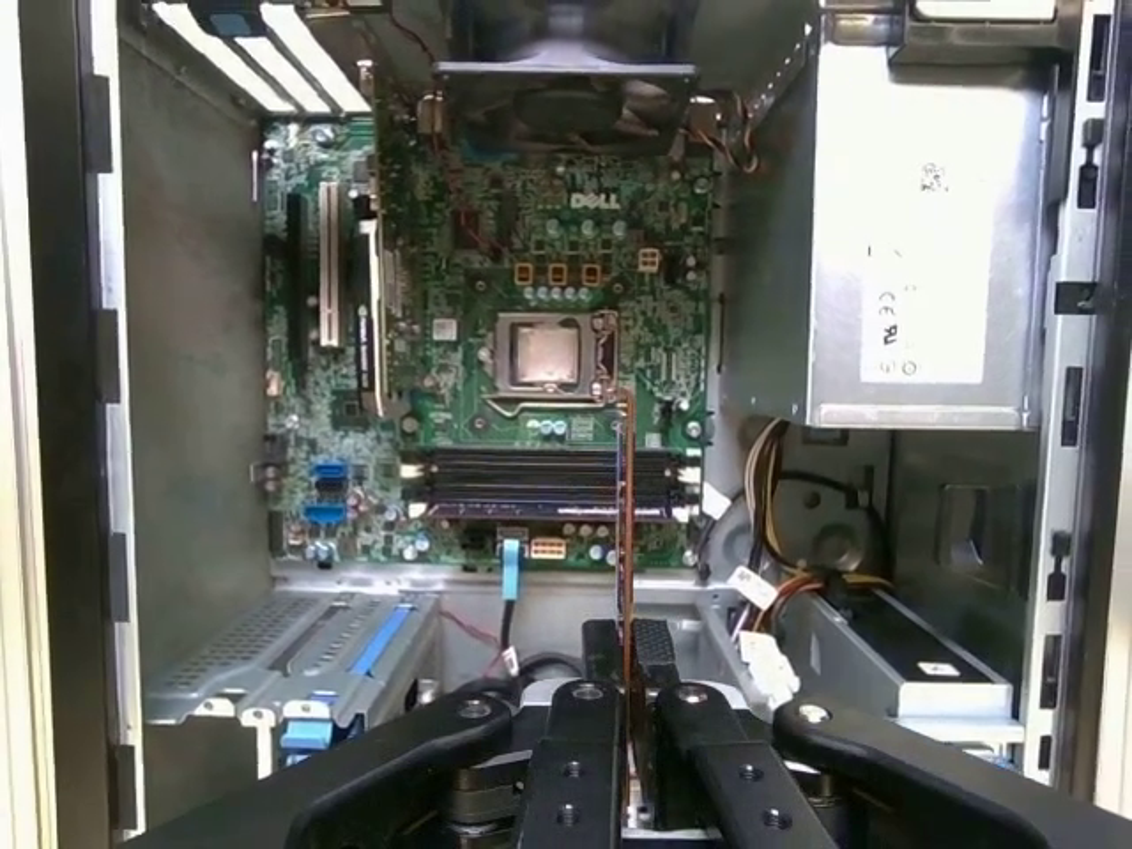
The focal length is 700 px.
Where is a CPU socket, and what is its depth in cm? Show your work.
Location: (552, 354)
Edges: (494, 356), (616, 356)
Apparent size = 616 - 494 = 122 px
True size ≈ 6.6 cm
Distance = focal length * true size / apparent size = 700 * 6.6 / 122 = 37.9 cm
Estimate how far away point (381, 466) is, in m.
0.391
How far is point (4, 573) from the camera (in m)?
0.230
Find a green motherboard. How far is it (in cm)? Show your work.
Location: (543, 282)
Edges: (268, 336), (708, 343)
Apparent size = sqrt((708 - 268)^2 + (343 - 336)^2) = 440 px
True size ≈ 24.2 cm
Distance = focal length * true size / apparent size = 700 * 24.2 / 440 = 38.5 cm
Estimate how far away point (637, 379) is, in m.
0.385
